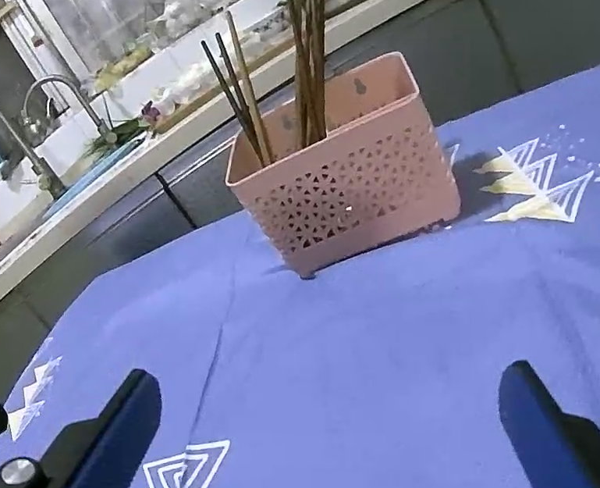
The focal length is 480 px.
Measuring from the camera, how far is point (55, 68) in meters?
1.23

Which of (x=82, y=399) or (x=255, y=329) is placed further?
(x=82, y=399)

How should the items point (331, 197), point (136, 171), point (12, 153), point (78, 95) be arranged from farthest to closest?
point (12, 153)
point (78, 95)
point (136, 171)
point (331, 197)

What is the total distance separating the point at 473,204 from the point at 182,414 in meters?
0.29

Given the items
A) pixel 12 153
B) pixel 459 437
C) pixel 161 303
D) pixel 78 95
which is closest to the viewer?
pixel 459 437

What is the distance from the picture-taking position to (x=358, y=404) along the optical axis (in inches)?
10.95

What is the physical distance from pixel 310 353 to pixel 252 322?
8.2 centimetres

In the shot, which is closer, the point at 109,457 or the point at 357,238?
the point at 109,457

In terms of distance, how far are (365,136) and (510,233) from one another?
0.404 ft

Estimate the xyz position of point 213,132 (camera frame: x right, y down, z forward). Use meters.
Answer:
(-0.158, -0.201, 0.846)

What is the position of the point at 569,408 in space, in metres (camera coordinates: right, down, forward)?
(0.130, 0.081, 0.198)

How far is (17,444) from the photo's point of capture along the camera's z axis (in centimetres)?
45.9

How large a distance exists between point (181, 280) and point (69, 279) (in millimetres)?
444

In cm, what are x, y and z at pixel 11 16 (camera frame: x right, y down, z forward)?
(-88.3, -68.1, 114.6)

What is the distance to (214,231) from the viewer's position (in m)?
0.63

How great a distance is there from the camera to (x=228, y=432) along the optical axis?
31.6cm

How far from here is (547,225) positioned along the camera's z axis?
0.973 ft

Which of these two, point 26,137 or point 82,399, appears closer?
point 82,399

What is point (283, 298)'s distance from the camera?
40.6cm

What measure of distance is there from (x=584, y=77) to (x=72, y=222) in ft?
2.76

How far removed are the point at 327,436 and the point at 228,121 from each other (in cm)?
68.3

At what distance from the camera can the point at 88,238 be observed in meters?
0.85

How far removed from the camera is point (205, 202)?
0.88m
